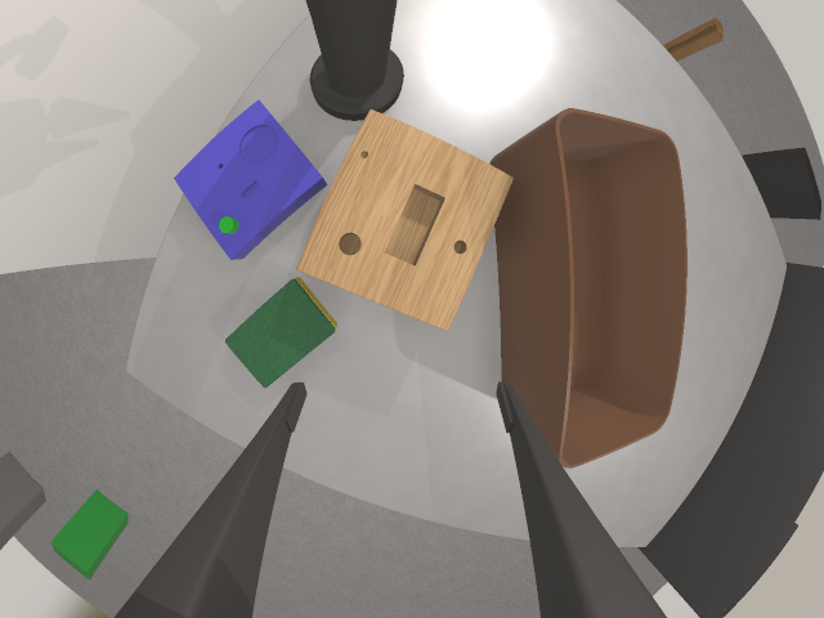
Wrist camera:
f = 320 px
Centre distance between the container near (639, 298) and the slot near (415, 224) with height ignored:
17.2 cm
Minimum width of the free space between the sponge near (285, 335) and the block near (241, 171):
4.9 cm
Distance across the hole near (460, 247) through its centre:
1.0 cm
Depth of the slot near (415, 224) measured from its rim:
1.6 cm
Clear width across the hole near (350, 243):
1.6 cm
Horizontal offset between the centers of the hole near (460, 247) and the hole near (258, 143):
19.2 cm
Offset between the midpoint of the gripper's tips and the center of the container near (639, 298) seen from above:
19.1 cm
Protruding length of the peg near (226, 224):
1.2 cm
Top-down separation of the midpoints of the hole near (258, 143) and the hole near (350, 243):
12.7 cm
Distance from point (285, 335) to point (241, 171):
15.1 cm
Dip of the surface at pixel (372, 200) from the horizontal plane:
0 degrees
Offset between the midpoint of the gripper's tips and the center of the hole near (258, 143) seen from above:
17.9 cm
